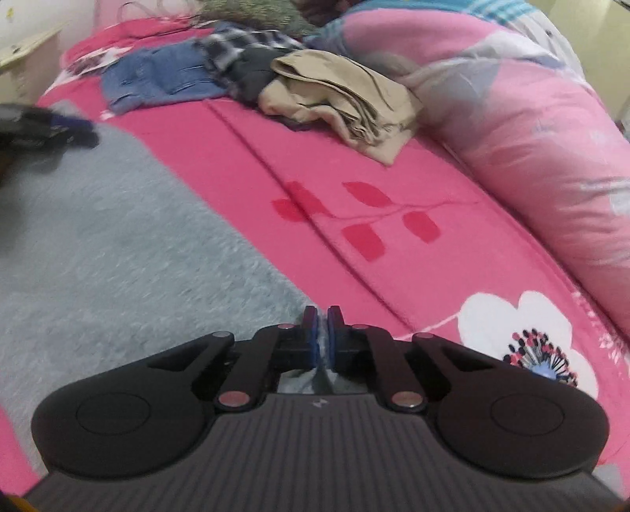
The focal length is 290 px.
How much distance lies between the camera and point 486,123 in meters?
0.371

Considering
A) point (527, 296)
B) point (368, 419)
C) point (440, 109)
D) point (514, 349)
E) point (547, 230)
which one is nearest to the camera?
point (368, 419)

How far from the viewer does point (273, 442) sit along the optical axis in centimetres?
4.4

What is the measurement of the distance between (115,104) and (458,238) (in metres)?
0.482

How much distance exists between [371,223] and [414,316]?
0.108 m

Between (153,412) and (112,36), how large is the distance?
0.930 m

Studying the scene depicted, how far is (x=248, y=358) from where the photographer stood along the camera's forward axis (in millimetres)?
71

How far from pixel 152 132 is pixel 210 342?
32.0 centimetres

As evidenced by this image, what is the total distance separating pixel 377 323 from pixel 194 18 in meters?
0.919

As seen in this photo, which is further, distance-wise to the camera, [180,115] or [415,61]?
[415,61]

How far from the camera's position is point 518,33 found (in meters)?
0.371

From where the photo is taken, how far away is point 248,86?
37.5 cm

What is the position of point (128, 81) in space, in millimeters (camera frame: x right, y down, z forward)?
(-306, -258, 346)

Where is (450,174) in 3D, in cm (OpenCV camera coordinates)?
(20.2, -10.6, 41.9)

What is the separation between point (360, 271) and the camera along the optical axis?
256mm

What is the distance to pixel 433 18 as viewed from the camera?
15.37 inches

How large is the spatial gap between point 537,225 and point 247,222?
1.379 feet

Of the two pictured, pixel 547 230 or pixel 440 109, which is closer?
pixel 547 230

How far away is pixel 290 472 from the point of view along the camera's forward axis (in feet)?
0.123

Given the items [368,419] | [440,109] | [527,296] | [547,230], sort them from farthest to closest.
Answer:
[440,109] > [547,230] > [527,296] > [368,419]

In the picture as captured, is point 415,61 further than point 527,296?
Yes

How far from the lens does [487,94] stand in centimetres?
35.2

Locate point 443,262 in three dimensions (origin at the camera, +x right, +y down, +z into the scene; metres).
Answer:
(0.130, 0.021, 0.294)
